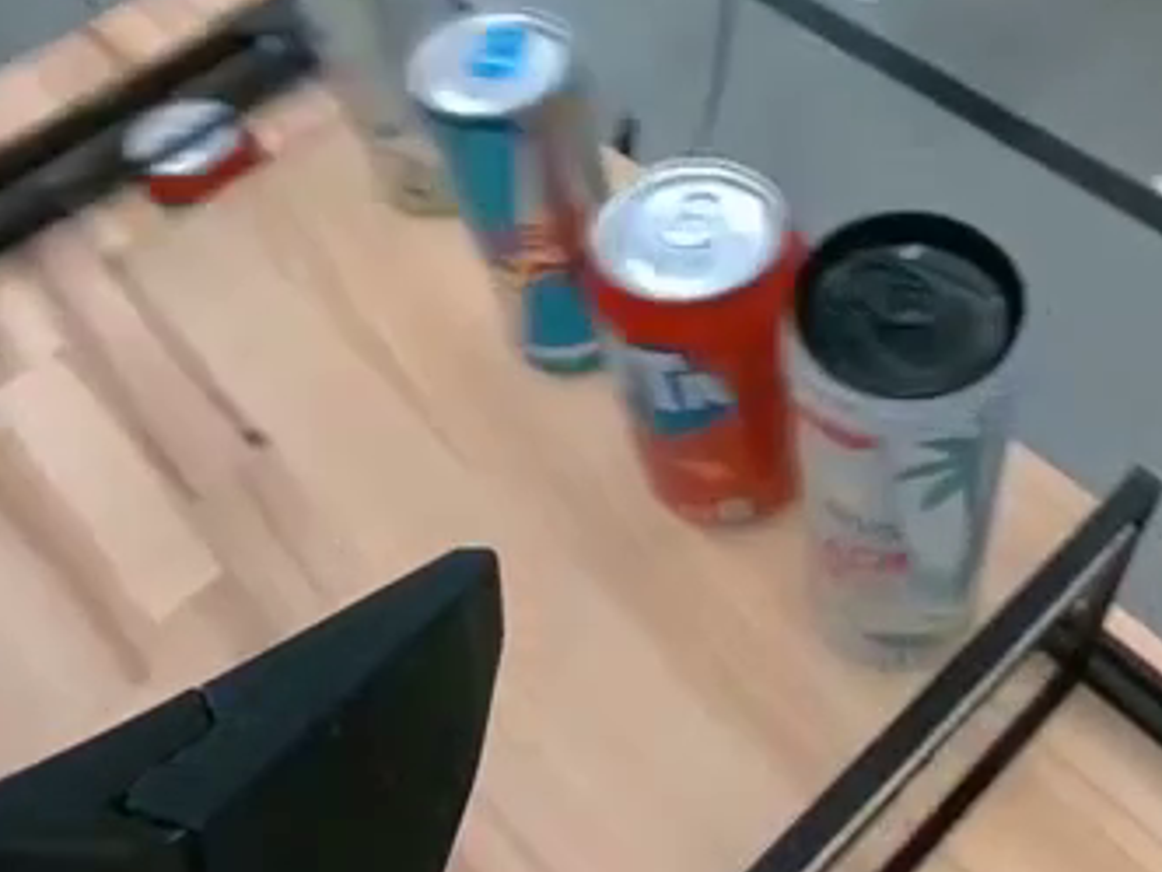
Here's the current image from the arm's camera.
Tell me whether the can located at (691, 243) needs to go down or up in the image to reach the blue canned beverage located at (498, 89). Format: JSON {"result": "up"}
if the fingers only open to 10 centimetres, is the blue canned beverage located at (498, 89) too wide for them? Format: JSON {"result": false}
With the blue canned beverage located at (498, 89) as the reference, is the can located at (691, 243) to its left or right in the image? Format: JSON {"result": "right"}
